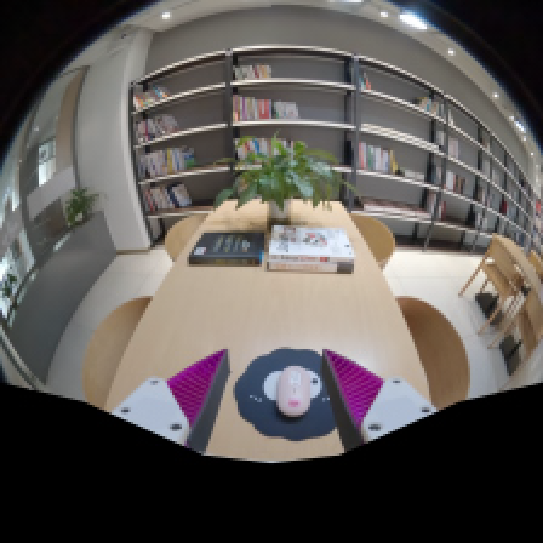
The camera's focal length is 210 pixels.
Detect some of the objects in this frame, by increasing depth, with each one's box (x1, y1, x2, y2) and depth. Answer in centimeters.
- pink computer mouse: [276, 366, 310, 417]; 32.6 cm
- black mouse pad: [235, 349, 335, 441]; 35.2 cm
- wooden table: [107, 201, 429, 461]; 51.3 cm
- white book: [267, 262, 354, 274]; 63.3 cm
- white book: [269, 225, 354, 262]; 67.8 cm
- green potted plant: [213, 136, 356, 225]; 70.1 cm
- black book: [189, 233, 264, 267]; 70.3 cm
- wooden chair: [351, 213, 395, 269]; 96.8 cm
- wooden chair: [165, 213, 206, 262]; 98.7 cm
- white book: [172, 184, 192, 206]; 203.5 cm

